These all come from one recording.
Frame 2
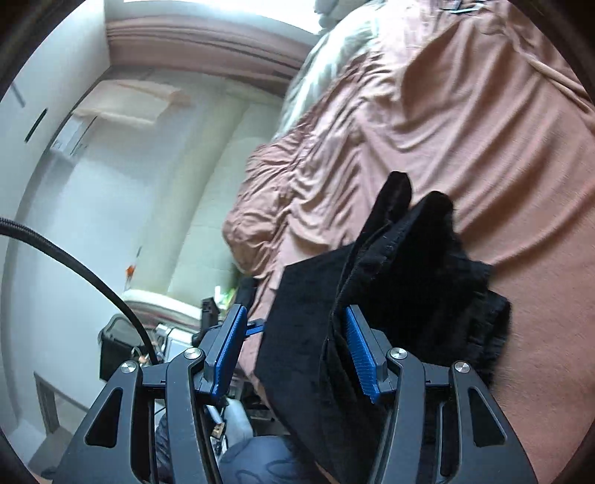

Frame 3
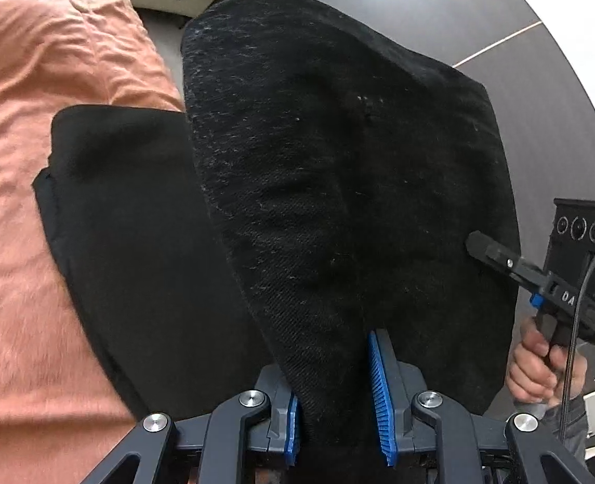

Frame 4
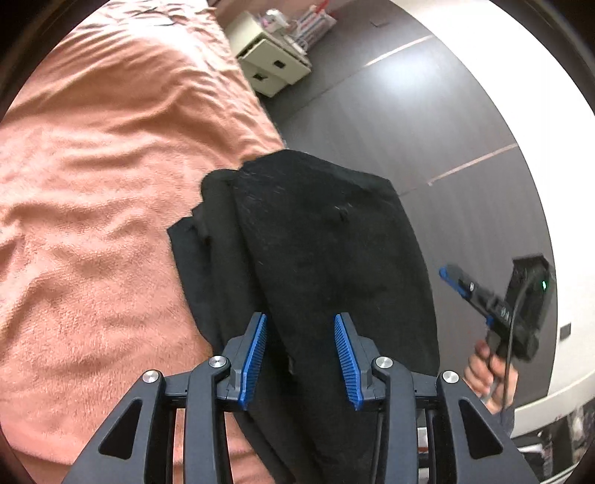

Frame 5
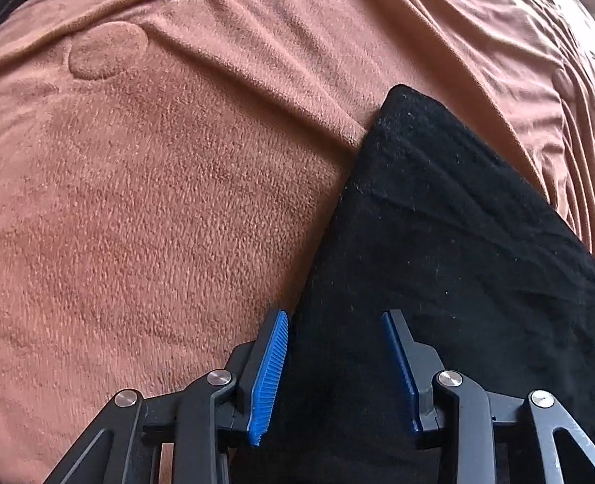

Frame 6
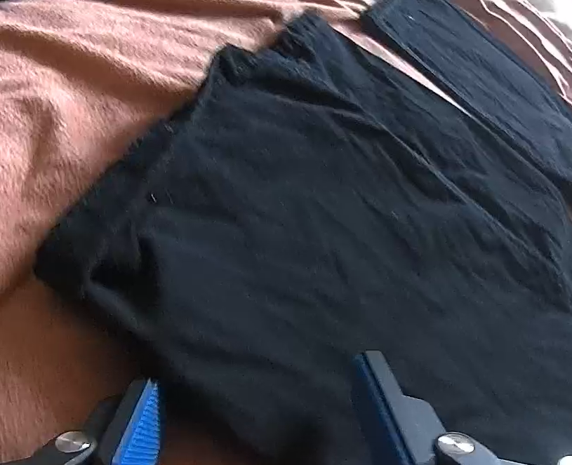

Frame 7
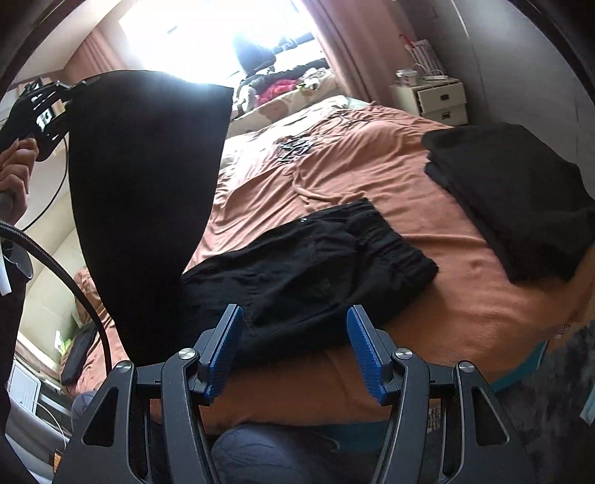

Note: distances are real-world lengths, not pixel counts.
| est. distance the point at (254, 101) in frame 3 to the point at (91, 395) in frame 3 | 0.7 feet |
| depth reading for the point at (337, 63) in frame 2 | 1.9 feet |
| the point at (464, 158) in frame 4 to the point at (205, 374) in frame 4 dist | 3.5 feet |
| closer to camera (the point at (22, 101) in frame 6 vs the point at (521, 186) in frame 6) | the point at (22, 101) in frame 6 |
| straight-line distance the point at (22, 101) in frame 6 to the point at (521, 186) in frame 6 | 0.9 feet |
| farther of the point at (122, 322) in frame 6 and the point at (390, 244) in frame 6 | the point at (390, 244) in frame 6 |
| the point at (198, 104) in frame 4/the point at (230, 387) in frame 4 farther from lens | the point at (198, 104) in frame 4 |
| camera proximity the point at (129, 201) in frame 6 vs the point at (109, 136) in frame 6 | the point at (129, 201) in frame 6 |
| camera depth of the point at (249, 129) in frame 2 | 4.3 feet |
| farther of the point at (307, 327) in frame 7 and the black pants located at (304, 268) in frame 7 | the black pants located at (304, 268) in frame 7 |
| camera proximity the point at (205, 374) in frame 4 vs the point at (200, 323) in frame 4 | the point at (205, 374) in frame 4 |
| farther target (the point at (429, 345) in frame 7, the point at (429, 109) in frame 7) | the point at (429, 109) in frame 7 |
